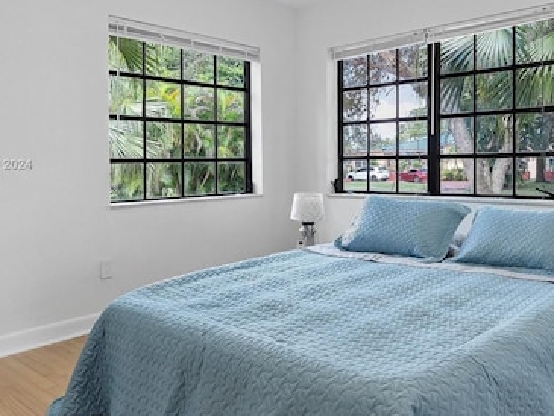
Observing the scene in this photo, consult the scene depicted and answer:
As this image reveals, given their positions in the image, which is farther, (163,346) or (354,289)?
(354,289)

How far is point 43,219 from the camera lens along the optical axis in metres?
3.38

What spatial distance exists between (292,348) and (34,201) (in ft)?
7.55

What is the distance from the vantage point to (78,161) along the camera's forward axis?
351 centimetres

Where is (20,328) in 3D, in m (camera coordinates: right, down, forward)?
(-1.48, 0.69, 3.33)

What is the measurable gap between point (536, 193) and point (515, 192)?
142mm

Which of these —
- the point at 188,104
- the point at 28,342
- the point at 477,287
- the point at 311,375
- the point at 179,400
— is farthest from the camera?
the point at 188,104

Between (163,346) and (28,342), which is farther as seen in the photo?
(28,342)

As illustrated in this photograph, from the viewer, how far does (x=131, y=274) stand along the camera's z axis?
3826 millimetres

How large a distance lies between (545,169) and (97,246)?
3.02m

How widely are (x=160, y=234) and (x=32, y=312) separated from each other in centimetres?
95

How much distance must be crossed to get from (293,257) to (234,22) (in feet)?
7.32

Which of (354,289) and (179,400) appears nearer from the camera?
(179,400)

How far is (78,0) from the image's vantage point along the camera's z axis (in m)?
3.42

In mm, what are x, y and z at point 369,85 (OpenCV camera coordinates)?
(788, -1039, 4410)

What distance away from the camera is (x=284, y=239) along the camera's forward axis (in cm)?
488

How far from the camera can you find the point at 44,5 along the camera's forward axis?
3.29 meters

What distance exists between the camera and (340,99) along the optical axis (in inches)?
182

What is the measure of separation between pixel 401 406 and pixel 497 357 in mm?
441

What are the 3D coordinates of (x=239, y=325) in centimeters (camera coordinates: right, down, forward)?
(-13, 40, 190)

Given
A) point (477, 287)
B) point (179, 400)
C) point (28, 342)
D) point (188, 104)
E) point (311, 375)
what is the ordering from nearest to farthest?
point (311, 375) → point (179, 400) → point (477, 287) → point (28, 342) → point (188, 104)

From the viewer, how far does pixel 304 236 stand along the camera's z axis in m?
3.99

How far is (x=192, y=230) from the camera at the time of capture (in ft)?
13.7
